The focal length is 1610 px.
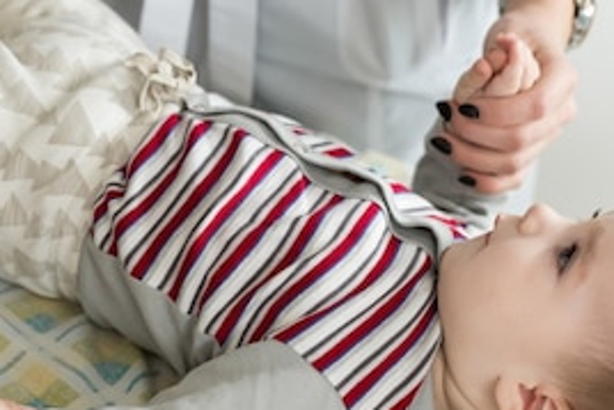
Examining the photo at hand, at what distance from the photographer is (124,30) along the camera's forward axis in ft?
4.58

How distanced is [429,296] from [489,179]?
6.2 inches

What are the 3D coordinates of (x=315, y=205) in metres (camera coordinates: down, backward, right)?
(0.00, -1.23, 0.01)

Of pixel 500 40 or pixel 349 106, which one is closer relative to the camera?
pixel 500 40

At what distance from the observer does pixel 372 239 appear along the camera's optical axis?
122 centimetres

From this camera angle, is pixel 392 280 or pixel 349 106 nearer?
pixel 392 280

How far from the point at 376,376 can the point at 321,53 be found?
476 millimetres

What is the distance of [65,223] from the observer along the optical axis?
1.24 metres

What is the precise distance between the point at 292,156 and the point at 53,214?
7.5 inches

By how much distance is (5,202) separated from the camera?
4.06ft

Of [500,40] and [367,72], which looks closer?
[500,40]

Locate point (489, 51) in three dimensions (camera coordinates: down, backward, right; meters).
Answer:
(-0.12, -1.29, 0.14)

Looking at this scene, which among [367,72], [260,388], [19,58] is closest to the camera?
[260,388]

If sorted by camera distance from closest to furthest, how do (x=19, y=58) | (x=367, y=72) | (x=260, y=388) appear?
(x=260, y=388) → (x=19, y=58) → (x=367, y=72)

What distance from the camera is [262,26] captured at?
1564 millimetres

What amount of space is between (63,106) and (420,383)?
355 millimetres

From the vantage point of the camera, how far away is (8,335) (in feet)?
3.98

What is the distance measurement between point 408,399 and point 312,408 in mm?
93

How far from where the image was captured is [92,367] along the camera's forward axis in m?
1.21

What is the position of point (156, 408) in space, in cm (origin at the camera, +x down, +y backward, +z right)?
(14, -108, -10)

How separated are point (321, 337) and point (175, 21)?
0.47 metres

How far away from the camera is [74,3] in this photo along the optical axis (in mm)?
1386

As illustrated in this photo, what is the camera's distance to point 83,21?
53.9 inches
